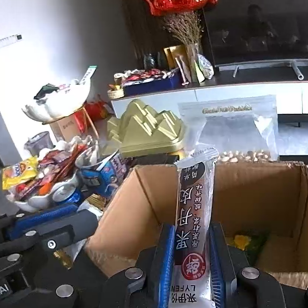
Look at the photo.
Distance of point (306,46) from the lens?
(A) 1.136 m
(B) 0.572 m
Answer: (A)
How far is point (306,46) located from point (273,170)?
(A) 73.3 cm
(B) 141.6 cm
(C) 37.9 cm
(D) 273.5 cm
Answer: (B)
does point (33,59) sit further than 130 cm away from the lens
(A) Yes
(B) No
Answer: (A)
